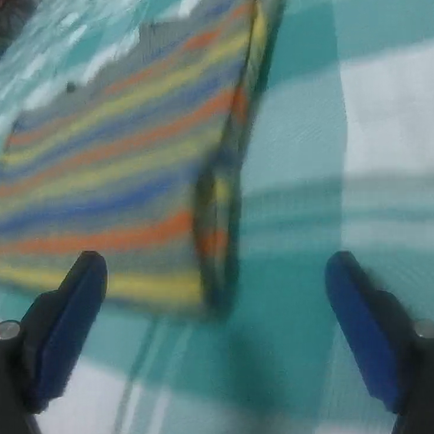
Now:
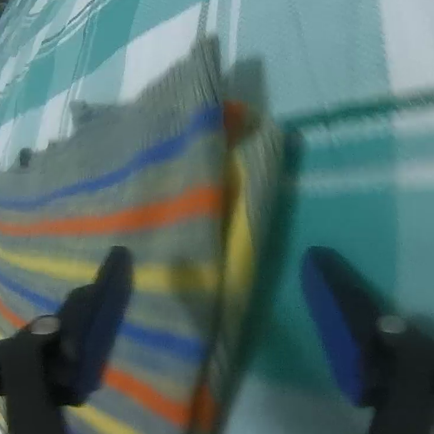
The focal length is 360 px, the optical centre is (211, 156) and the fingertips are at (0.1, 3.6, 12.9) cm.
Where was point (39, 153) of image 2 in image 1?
[87, 81]
